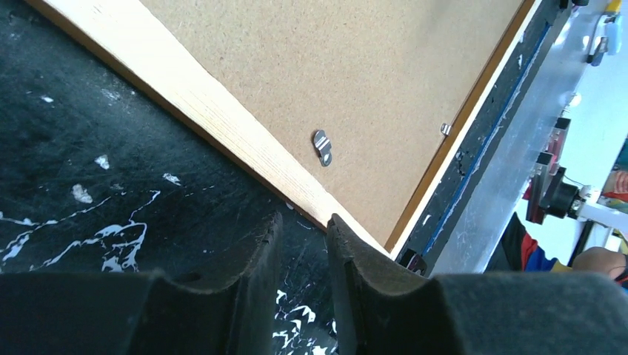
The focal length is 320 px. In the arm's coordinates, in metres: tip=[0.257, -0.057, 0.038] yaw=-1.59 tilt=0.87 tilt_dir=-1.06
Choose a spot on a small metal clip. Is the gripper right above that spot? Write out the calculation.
Small metal clip: pixel (321, 140)
Spot straight below the gripper: (279, 205)
Offset right in the picture ≈ 0.027 m
Offset up in the picture ≈ 0.028 m
Picture right, in the arm's axes = (cos(yaw), sin(yaw)) = (cos(-1.59), sin(-1.59)) = (-0.019, -1.000)
Picture up, in the arm's axes = (-sin(yaw), cos(yaw)) = (1.000, -0.019)
Move = offset right * picture right + offset up * picture up = 0.027 * (-0.019, -1.000) + 0.028 * (1.000, -0.019) = (0.027, -0.028) m
Goal = tip + move = (0.257, -0.057) + (0.027, -0.028) = (0.284, -0.085) m
Distance to move = sqrt(0.027^2 + (-0.028)^2) = 0.039 m
Lined up (within 0.02 m)? 0.039 >= 0.02, so no
